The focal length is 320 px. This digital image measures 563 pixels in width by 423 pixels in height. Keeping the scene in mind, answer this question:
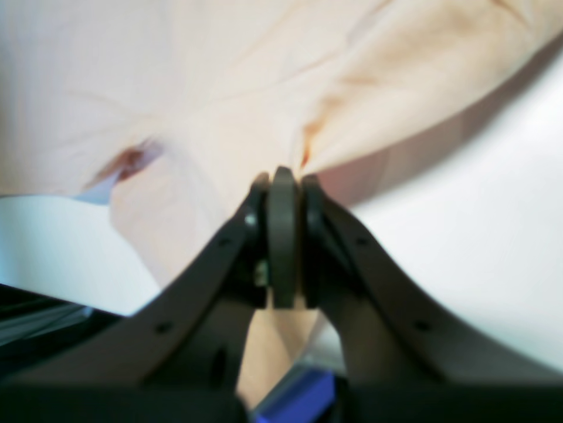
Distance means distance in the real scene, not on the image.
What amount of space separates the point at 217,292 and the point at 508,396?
2.03 inches

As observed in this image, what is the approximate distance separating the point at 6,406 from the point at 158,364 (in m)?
0.018

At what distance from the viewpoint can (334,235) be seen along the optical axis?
8.9 cm

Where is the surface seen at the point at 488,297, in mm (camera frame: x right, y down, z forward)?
(94, 39, 141)

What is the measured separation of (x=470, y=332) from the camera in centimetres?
5.4

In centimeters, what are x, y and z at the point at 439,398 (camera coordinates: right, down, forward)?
(1.9, 2.2, 3.7)

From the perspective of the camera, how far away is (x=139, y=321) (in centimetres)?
6.1

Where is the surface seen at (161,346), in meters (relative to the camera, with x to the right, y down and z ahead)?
(-0.020, 0.022, 0.054)

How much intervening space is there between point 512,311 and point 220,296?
13.5cm

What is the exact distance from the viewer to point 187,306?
0.210 ft

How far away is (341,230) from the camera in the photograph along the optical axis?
87 millimetres

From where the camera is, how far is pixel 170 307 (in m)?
0.064

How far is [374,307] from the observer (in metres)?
0.063

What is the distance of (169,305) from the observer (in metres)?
0.064

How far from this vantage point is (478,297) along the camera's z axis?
5.63 inches

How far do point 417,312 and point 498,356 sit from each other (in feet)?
0.045
